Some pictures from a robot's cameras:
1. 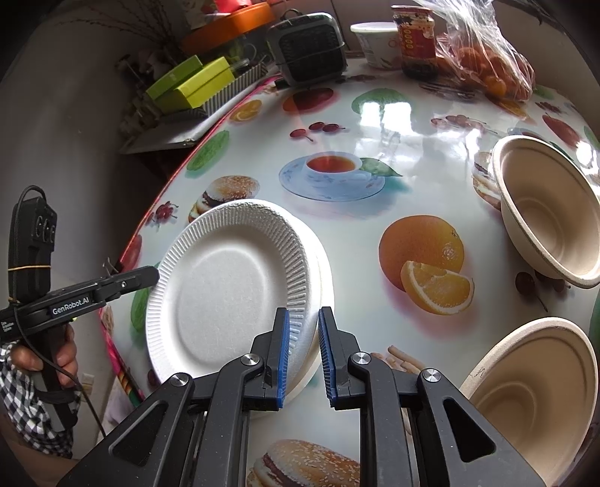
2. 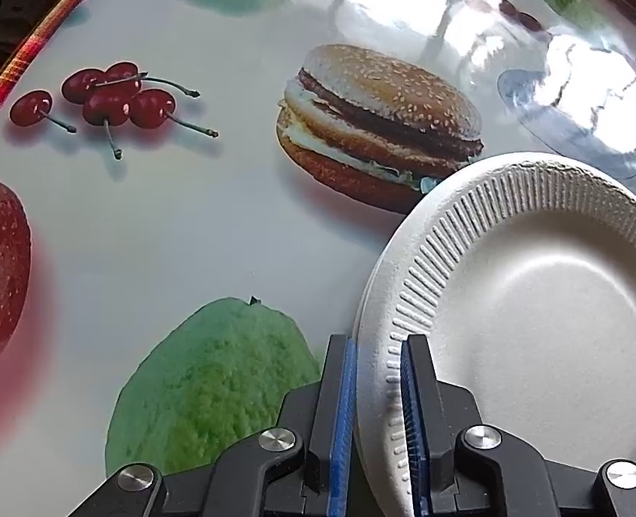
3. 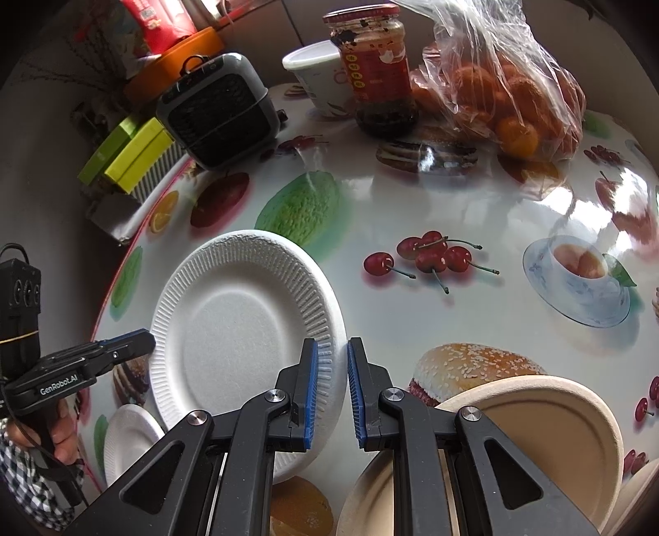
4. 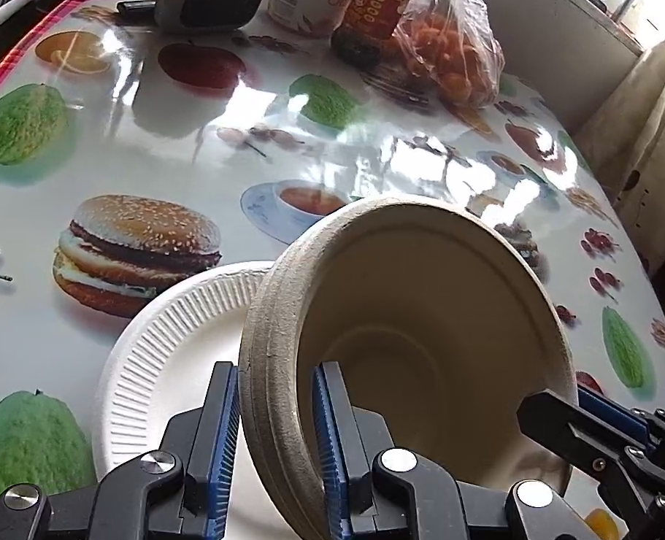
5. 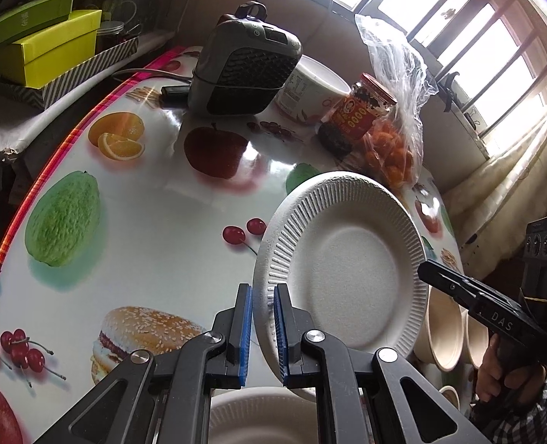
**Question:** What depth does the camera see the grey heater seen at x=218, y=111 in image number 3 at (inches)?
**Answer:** In camera coordinates, the grey heater seen at x=218, y=111 in image number 3 has a depth of 8.1 inches.

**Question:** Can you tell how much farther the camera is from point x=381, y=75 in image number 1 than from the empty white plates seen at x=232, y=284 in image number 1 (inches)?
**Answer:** From the camera, point x=381, y=75 in image number 1 is more distant than the empty white plates seen at x=232, y=284 in image number 1 by 4.8 inches.

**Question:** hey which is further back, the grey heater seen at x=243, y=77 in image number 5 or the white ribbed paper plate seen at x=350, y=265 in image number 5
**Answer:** Of the two, the grey heater seen at x=243, y=77 in image number 5 and the white ribbed paper plate seen at x=350, y=265 in image number 5, the farther is the grey heater.

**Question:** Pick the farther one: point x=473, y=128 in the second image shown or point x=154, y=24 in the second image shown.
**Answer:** Between point x=473, y=128 in the second image shown and point x=154, y=24 in the second image shown, the one lying at greater depth is point x=473, y=128 in the second image shown.

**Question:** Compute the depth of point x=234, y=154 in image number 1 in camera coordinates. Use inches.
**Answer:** Point x=234, y=154 in image number 1 is at a depth of 11.3 inches.

